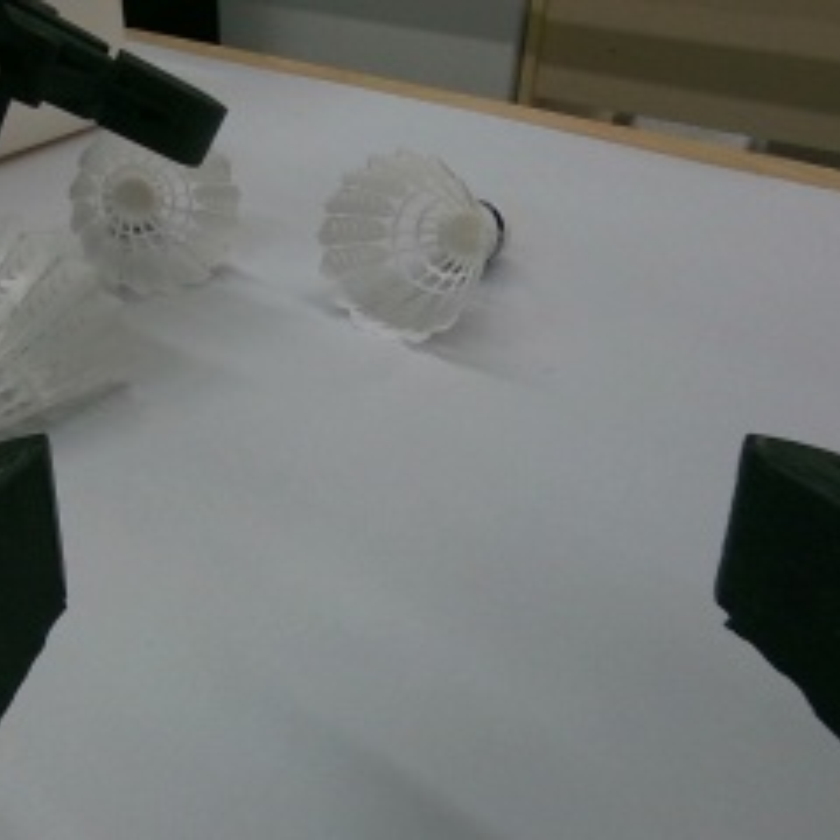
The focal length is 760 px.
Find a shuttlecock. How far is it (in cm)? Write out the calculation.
Position in the image: (411, 236)
Endpoints: (355, 320), (449, 168)
Span in pixels = sqrt((449 - 355)^2 + (320 - 168)^2) = 179 px
Physical span ≈ 6.3 cm
Distance from the camera = focal length * physical span / span in pixels = 760 * 6.3 / 179 = 26.7 cm
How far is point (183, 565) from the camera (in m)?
0.188
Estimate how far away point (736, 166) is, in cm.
38.9
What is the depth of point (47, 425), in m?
0.231
